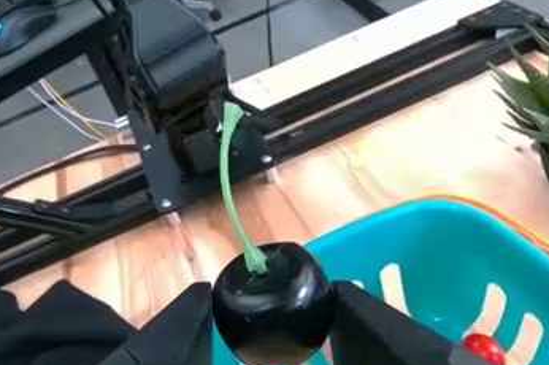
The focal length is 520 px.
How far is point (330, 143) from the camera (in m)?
0.527
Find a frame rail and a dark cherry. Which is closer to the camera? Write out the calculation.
Frame rail: at (359, 89), depth ~ 56.6 cm
Dark cherry: at (270, 307), depth ~ 9.4 cm
Depths: 9.4 < 56.6
Closer to the camera: dark cherry
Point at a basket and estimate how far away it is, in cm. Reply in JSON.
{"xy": [537, 272], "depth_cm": 27.3}
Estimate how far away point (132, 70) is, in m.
0.417
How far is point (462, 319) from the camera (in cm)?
33.8
